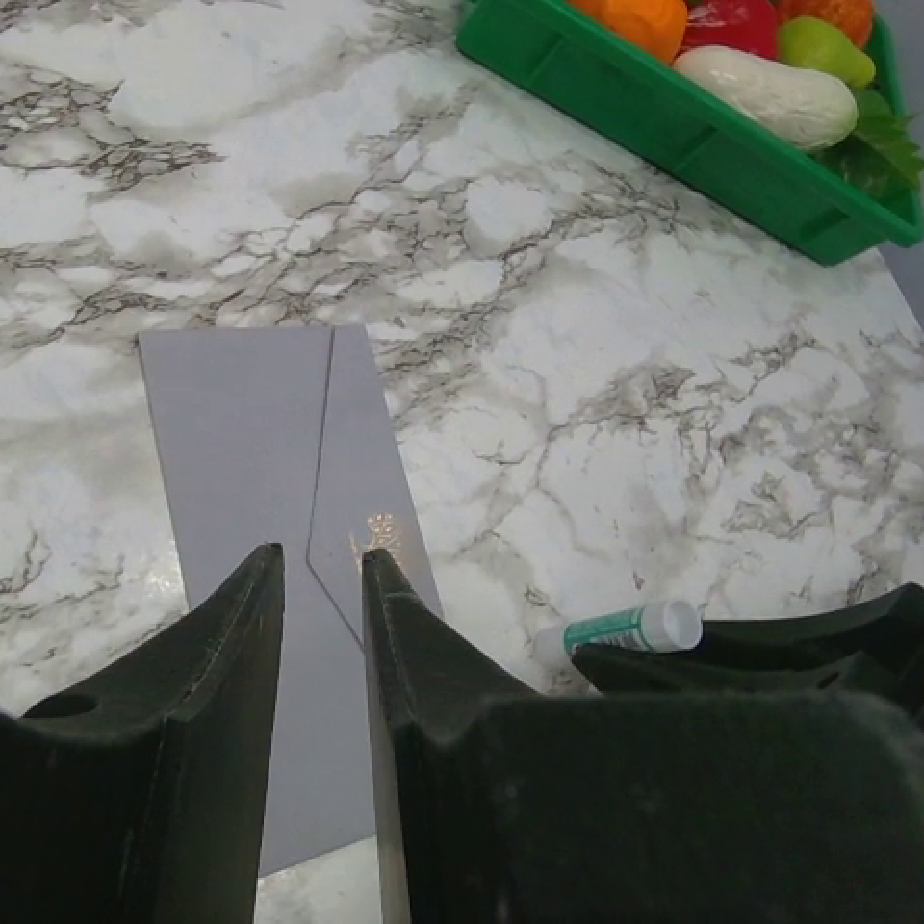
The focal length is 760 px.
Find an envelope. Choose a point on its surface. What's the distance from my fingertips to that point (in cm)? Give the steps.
Where the fingertips would meet: at (321, 566), depth ≈ 14.9 cm
Envelope: at (268, 418), depth ≈ 33.2 cm
Forward = object depth − fingertip depth = 33.2 − 14.9 = 18.3 cm
Right of the fingertips ≈ -3.1 cm
Down from the fingertips ≈ -4.2 cm
Straight-line distance = √(forward² + right² + down²) = √(18.3² + (-3.1)² + (-4.2)²) = 19.0 cm
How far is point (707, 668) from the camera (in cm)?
27.5
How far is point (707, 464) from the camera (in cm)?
44.5
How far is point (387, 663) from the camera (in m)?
0.089
